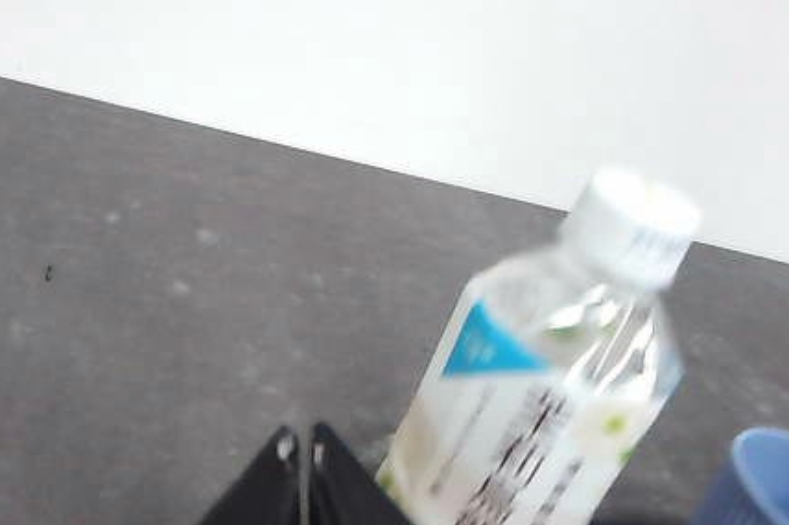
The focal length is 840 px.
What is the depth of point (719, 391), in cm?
60.9
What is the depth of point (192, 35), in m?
0.697
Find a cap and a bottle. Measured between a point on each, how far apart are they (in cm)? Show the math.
Cap: at (633, 225), depth ≈ 21.1 cm
Bottle: at (555, 367), depth ≈ 21.6 cm
Offset in the image plane ≈ 4.1 cm
Depth offset = 21.6 − 21.1 = 0.5 cm
Straight-line distance = √(offset in the image plane² + depth offset²) = √(4.1² + 0.5²) = 4.1 cm
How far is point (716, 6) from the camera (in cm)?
73.5
